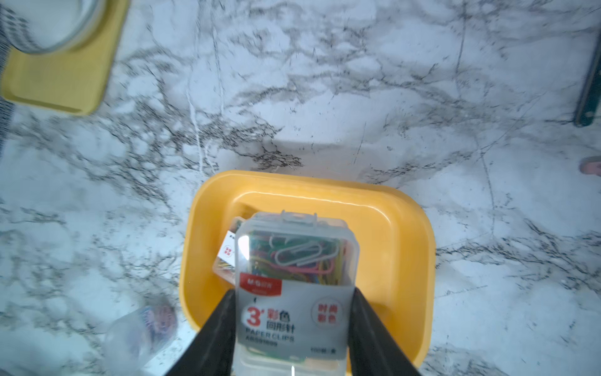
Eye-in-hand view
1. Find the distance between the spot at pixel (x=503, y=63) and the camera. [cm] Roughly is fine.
26
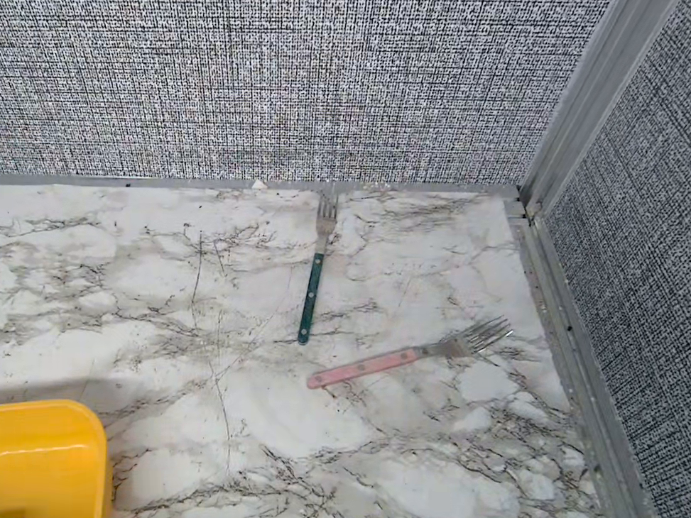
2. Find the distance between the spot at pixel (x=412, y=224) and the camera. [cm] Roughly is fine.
65
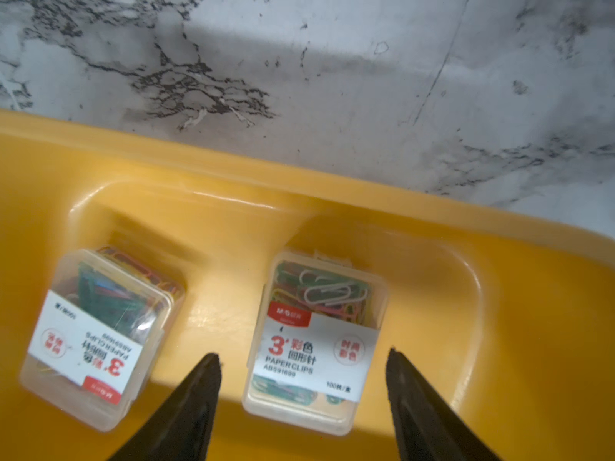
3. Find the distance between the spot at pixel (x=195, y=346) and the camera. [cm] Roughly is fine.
14
